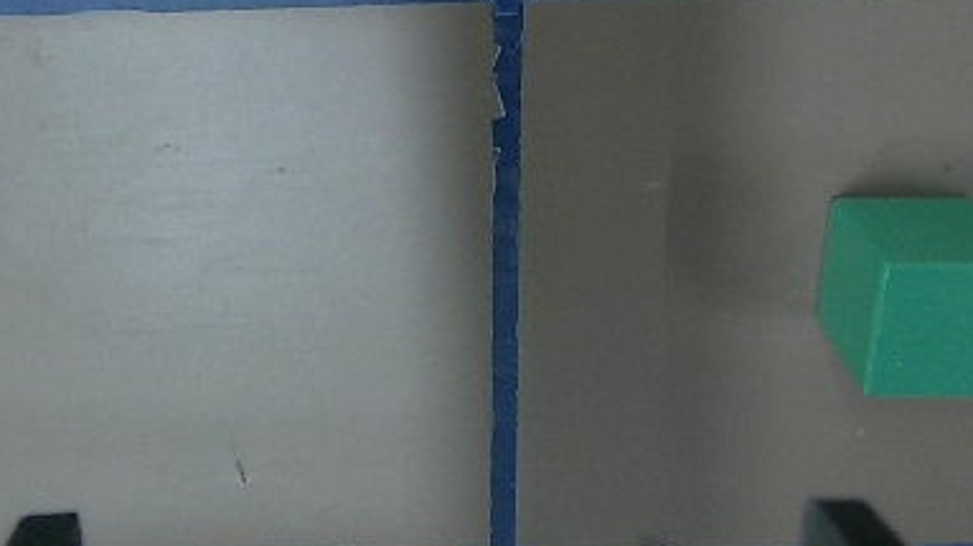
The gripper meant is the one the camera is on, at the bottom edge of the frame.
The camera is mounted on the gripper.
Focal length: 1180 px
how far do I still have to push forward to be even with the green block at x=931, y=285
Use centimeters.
The green block at x=931, y=285: 20.7 centimeters.
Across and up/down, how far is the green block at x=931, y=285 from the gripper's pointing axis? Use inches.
The gripper should go 6.7 inches to the right and 0.8 inches down.
